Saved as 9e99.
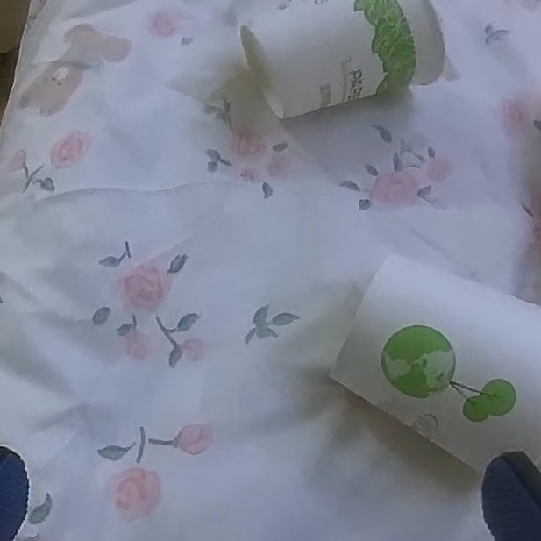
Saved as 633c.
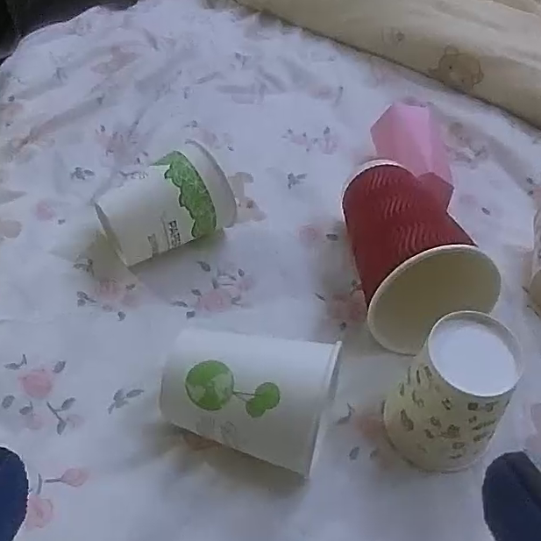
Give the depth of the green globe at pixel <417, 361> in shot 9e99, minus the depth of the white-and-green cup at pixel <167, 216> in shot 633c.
-182 mm
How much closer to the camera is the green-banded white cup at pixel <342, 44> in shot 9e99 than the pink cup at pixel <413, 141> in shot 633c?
207 mm
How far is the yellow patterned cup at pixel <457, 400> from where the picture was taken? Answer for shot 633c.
Approximately 246 mm
